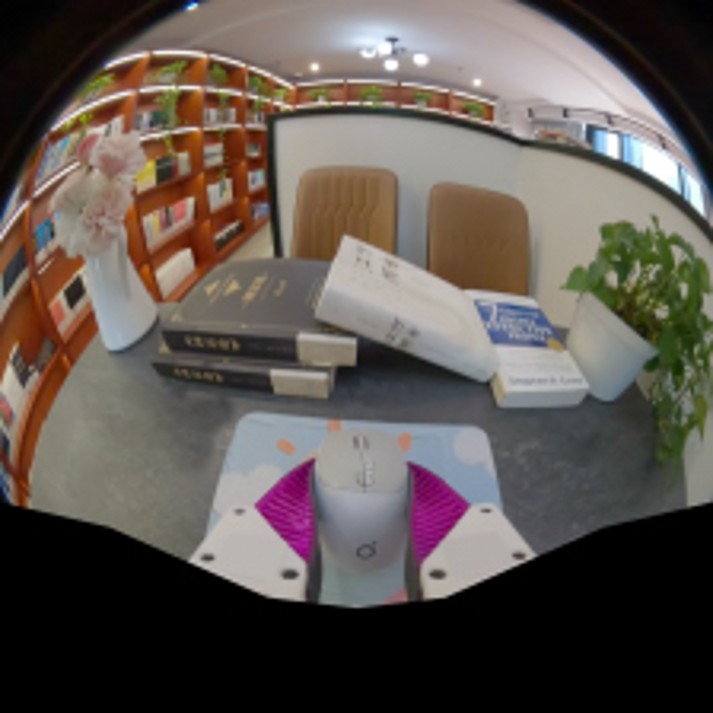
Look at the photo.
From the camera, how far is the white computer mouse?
Depth: 11.1 cm.
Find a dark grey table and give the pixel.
160,463
